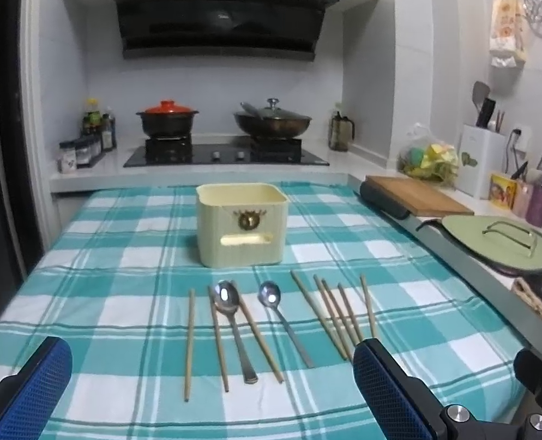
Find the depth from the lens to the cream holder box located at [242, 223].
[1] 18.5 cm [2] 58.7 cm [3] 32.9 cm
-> 2
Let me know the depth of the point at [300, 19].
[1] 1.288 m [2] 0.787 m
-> 1
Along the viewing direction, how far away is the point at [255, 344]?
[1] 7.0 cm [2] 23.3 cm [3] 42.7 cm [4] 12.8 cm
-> 3
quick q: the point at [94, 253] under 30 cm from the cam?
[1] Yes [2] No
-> 2
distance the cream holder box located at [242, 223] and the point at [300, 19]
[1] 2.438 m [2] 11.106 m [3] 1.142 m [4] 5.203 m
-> 3
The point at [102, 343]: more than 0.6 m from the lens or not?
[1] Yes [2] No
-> 2
